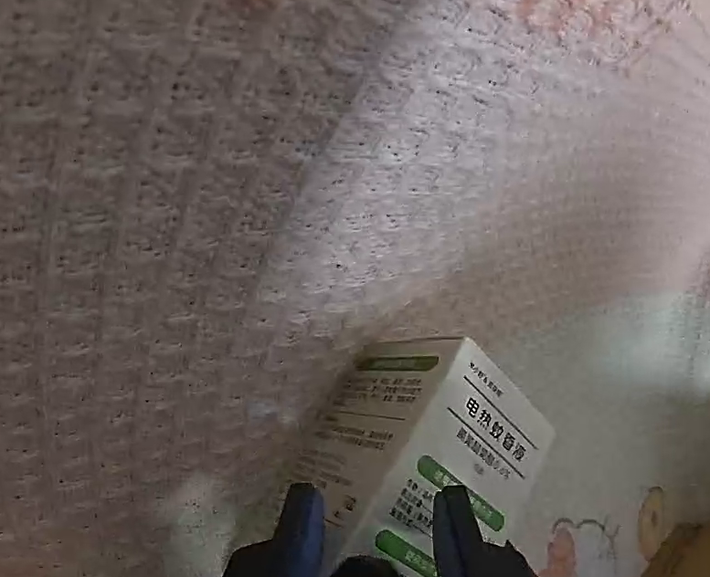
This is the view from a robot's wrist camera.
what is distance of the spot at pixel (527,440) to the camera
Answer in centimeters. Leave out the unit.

13.8

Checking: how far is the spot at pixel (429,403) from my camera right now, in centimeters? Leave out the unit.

12.3

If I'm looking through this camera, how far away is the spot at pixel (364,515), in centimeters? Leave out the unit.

11.4

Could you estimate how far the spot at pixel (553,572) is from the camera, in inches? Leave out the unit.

9.1

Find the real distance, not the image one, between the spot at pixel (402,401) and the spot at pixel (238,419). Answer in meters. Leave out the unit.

0.039

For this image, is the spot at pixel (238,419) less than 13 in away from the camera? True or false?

True

